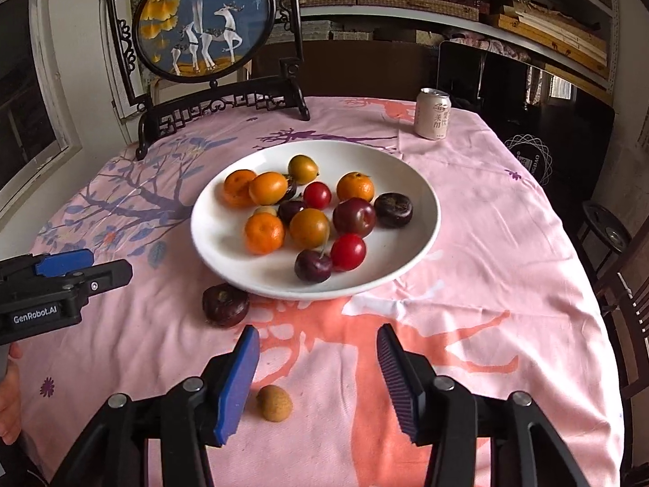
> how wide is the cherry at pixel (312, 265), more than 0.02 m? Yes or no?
yes
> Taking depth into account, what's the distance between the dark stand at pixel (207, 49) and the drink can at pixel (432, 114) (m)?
0.471 m
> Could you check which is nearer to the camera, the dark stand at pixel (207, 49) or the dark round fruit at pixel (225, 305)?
the dark round fruit
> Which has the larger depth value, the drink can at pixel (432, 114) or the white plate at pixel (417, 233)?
the drink can
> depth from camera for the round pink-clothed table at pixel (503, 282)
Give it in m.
0.222 m
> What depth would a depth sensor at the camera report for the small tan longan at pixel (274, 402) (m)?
0.157 m
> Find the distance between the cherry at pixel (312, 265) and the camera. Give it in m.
0.222 m
